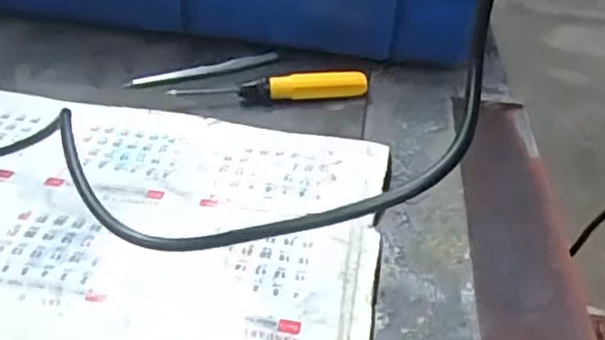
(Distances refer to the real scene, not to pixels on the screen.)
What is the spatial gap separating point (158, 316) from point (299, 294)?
60 millimetres

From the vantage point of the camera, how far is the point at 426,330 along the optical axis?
28.0 cm

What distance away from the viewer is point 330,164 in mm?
367

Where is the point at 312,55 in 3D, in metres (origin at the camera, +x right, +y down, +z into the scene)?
(0.007, -0.082, 0.479)

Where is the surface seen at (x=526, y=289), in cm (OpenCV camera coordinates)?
(10.0, 5.4, 29.9)

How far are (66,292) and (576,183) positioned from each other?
146.1cm

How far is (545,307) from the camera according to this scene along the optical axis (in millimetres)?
290

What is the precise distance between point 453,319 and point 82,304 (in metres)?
0.156

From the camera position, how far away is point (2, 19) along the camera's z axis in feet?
1.629

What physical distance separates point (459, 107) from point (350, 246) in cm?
16.7

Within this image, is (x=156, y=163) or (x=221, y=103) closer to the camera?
(x=156, y=163)

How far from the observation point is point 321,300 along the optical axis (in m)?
0.287

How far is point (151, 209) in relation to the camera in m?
0.335

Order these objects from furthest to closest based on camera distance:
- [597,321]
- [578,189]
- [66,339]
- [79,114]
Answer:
[578,189], [597,321], [79,114], [66,339]

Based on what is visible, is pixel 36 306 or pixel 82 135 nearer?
pixel 36 306

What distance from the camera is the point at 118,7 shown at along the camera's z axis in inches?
19.37

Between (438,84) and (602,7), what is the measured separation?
229.1 centimetres

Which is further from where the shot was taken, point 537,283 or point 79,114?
point 79,114

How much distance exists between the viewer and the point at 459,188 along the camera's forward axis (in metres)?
0.358

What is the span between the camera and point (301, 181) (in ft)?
1.176

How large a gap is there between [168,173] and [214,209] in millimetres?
38

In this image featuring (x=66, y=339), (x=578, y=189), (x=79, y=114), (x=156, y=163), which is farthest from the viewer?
(x=578, y=189)

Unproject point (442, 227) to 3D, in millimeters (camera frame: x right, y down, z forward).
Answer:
(70, 29, 335)
